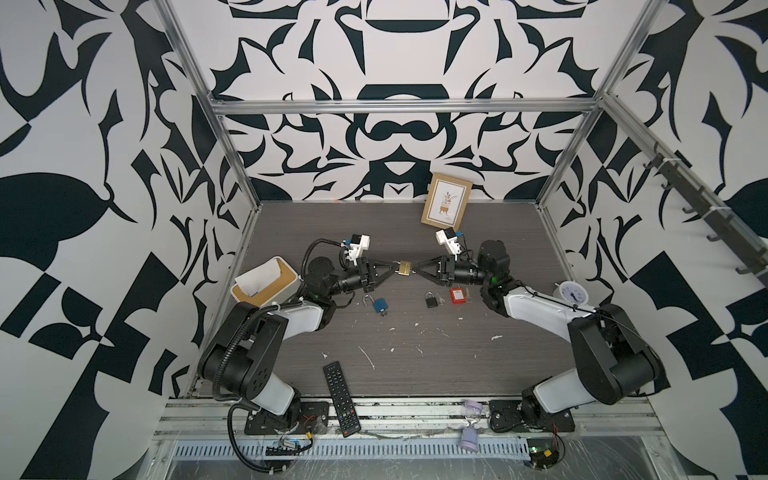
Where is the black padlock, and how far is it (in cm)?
(431, 301), 96.3 cm
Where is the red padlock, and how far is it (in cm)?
(458, 295), 96.1 cm
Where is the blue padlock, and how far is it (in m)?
(379, 304), 0.961 m
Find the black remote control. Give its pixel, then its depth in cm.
(348, 419), 74.2 cm
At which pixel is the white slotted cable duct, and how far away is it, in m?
(386, 451), 0.716 m
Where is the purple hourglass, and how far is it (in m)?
(469, 442), 0.699 m
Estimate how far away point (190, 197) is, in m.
0.874
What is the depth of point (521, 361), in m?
0.846
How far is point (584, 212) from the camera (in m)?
1.037
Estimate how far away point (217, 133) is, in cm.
101.3
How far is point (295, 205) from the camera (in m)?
1.251
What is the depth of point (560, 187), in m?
1.184
